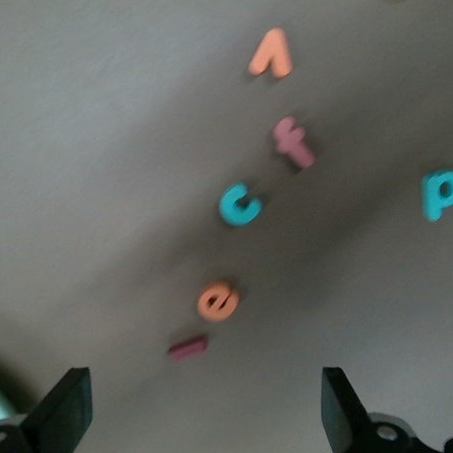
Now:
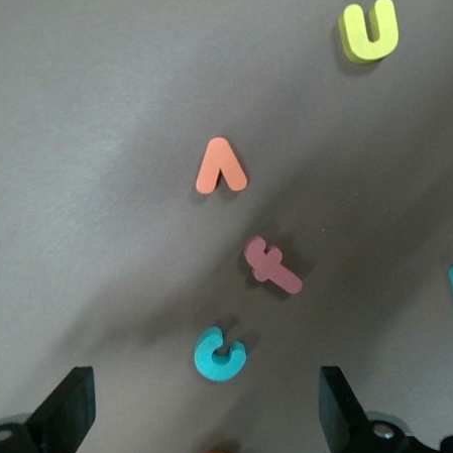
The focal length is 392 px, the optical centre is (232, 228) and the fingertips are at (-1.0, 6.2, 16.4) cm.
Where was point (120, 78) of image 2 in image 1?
out of view
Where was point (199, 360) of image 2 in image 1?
[222, 204]
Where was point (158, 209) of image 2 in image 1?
[214, 81]
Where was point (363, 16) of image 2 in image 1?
out of view
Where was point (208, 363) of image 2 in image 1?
[229, 208]
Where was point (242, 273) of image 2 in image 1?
[269, 144]
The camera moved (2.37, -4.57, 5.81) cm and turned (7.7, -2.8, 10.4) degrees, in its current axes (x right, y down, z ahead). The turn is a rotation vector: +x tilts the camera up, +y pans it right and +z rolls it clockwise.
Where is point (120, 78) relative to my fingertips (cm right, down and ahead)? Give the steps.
In image 1: out of view, so can't triangulate
Estimated depth ≈ 17.0 cm
Right of the camera = (x - centre x) · depth / focal length = (120 - 232) · 17.0 / 392 = -4.9 cm
Down from the camera = (y - centre y) · depth / focal length = (78 - 228) · 17.0 / 392 = -6.5 cm
Offset = (right, down, depth) - fingertips = (-4.9, -6.5, 17.0) - (-1.0, 6.2, 16.4) = (-3.9, -12.7, 0.6) cm
Is that point where the fingertips would close? no
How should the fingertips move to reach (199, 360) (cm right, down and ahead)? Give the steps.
In image 1: (222, 204)
Lens distortion: small
Without the rotation = (222, 204) rotated by (-7.7, 2.8, -10.4) degrees = (242, 257)
Shift in y = 257 - 360 = -103 px
Pixels from centre = 257 - 228 = 29 px
Depth = (focal length · move down - pixels from centre · move ahead) / shift = (392 · (-4.57) - 29 · 5.81) / (-103) = (-1791.44 - 168.49) / (-103) = -1959.93 / (-103) = 19.0 cm
Right of the camera = (x - centre x) · depth / focal length = (199 - 232) · 19.0 / 392 = -1.6 cm
Down from the camera = (y - centre y) · depth / focal length = (360 - 228) · 19.0 / 392 = 6.4 cm
Offset = (right, down, depth) - fingertips = (-1.6, 6.4, 19.0) - (-1.0, 6.2, 16.4) = (-0.6, 0.2, 2.6) cm
Is that point where the fingertips would close? no
